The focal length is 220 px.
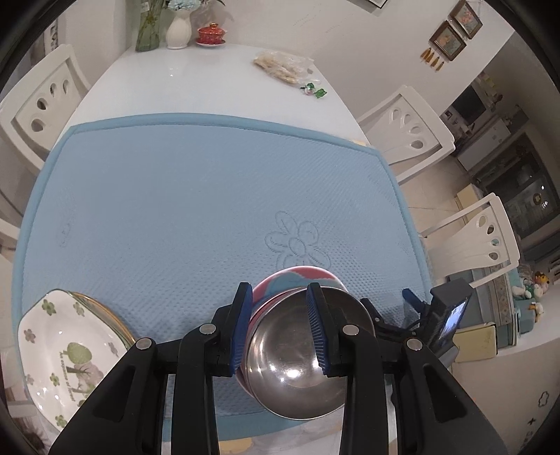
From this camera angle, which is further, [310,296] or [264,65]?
[264,65]

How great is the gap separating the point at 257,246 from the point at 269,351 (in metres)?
0.148

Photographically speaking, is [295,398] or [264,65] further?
[264,65]

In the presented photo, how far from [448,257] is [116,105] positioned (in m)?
1.342

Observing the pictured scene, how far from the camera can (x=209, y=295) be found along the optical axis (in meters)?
0.230

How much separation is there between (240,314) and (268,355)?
8.2cm

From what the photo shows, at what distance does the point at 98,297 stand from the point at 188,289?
117mm

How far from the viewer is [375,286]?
31.0 cm

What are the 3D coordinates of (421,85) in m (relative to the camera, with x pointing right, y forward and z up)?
(0.855, 0.831, 0.880)

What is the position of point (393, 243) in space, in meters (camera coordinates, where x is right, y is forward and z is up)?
(0.218, 0.363, -0.019)

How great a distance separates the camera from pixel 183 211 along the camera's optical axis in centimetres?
25.9

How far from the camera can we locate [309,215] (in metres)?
0.324

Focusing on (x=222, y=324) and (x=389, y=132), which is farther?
(x=389, y=132)

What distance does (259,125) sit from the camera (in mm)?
369

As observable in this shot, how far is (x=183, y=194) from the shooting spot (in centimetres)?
26.8

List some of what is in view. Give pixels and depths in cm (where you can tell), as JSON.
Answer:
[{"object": "vase", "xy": [178, 31]}, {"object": "snack bag", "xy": [280, 65], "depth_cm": 49.6}, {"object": "red lidded cup", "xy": [211, 34]}, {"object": "blue mat", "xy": [174, 209], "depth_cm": 25.6}, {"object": "steel bowl", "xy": [298, 367], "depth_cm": 15.1}, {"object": "white table", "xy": [210, 87], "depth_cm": 40.5}]

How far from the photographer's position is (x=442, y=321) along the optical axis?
6.59 inches

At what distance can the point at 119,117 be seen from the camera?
292mm
